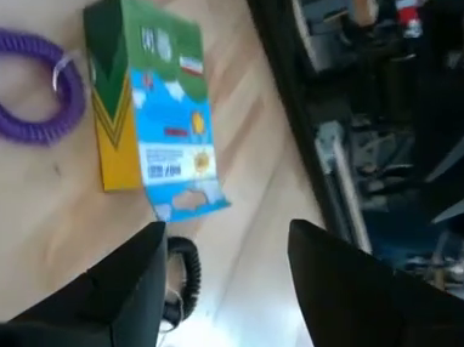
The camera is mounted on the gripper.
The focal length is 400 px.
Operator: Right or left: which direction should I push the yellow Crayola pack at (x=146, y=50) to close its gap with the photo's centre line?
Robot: right
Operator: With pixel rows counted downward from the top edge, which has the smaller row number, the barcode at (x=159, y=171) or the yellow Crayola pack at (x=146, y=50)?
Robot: the yellow Crayola pack
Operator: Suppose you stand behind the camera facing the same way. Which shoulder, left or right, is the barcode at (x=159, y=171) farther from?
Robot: right
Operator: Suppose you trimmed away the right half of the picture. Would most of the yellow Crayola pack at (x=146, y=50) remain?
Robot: yes
